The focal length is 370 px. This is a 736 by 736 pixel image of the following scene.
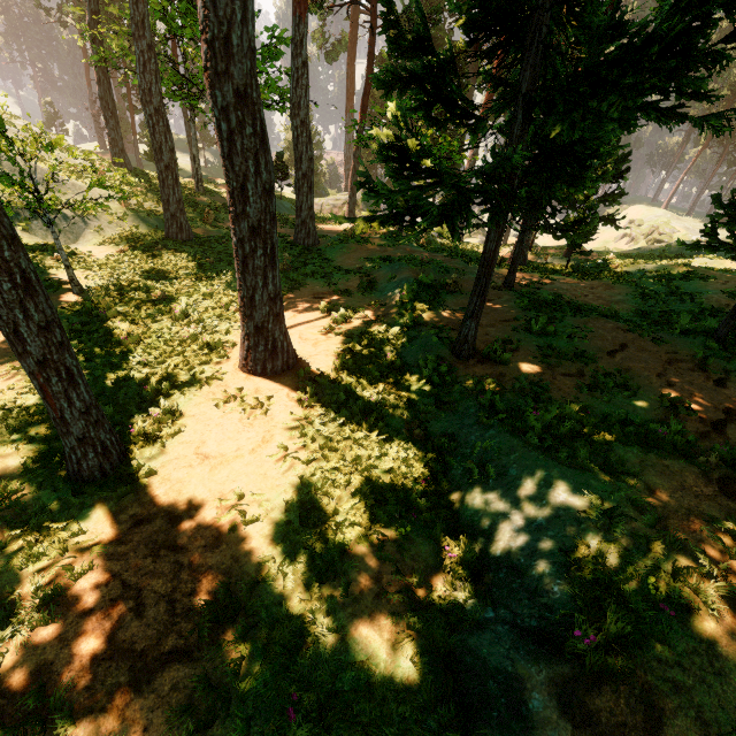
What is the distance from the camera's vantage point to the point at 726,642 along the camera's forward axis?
3.48m

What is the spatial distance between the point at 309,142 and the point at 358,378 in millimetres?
14012

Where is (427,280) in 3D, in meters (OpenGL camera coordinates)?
(2.11, 3.14, -13.14)

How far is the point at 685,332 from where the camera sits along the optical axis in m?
10.2

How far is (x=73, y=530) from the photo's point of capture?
532 centimetres

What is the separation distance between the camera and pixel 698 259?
2156 cm

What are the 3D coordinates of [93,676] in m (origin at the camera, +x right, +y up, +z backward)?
(-2.89, -3.25, -3.87)

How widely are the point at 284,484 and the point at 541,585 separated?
3.86 meters

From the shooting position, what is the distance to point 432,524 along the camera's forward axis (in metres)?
5.63

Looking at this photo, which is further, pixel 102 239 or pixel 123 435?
pixel 102 239

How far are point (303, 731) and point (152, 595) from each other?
2.53 metres

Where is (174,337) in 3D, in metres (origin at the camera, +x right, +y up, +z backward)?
(-5.45, 0.86, -10.36)

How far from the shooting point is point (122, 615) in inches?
173

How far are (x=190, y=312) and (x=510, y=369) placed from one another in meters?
9.58

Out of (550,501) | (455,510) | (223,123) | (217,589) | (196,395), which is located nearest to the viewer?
(217,589)

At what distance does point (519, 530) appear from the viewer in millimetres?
5008

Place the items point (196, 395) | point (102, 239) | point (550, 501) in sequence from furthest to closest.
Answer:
point (102, 239), point (196, 395), point (550, 501)

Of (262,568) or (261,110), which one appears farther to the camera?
(261,110)

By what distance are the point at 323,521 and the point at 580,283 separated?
17334 millimetres

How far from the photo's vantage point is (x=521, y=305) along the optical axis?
12539mm

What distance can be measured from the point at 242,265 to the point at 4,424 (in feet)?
18.0

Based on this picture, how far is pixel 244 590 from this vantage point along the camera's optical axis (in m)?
4.52
